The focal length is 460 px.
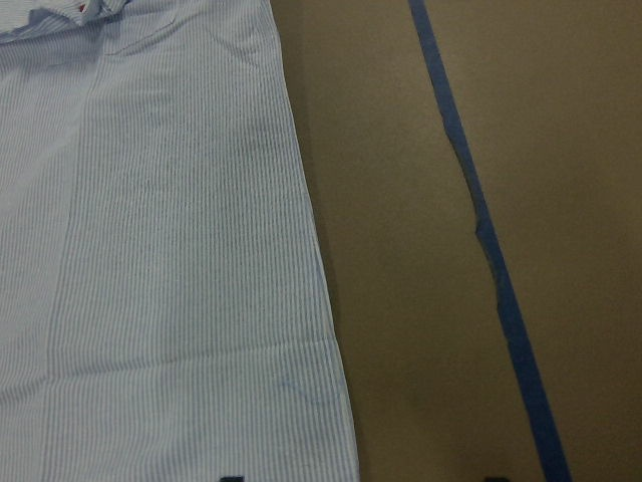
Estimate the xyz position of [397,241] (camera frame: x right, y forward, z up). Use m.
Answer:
(0.040, 0.243, -0.001)

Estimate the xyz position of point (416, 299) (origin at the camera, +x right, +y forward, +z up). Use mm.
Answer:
(47, 229, -30)

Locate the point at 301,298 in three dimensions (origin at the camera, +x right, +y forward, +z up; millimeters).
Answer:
(-11, 236, -30)

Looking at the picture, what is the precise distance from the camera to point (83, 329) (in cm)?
25.6

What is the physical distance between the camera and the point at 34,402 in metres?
0.244

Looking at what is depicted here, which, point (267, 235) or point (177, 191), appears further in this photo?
point (177, 191)

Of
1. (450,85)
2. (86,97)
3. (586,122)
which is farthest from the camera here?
(86,97)

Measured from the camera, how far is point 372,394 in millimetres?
215

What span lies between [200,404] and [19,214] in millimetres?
183

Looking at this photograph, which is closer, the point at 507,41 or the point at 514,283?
the point at 514,283

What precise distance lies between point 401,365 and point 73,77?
12.50 inches

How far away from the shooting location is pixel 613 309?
209 mm

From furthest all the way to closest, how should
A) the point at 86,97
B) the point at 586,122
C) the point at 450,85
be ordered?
the point at 86,97
the point at 450,85
the point at 586,122

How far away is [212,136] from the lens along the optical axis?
297mm

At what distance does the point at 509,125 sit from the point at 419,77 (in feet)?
0.205

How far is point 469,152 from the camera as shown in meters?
0.257

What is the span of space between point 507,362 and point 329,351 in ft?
0.267

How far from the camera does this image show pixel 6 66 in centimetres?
37.0

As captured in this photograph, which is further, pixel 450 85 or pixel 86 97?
pixel 86 97

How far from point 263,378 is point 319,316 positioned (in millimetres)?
40

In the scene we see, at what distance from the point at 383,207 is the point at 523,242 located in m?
0.073

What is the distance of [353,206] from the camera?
257 millimetres

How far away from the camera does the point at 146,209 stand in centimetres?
28.4
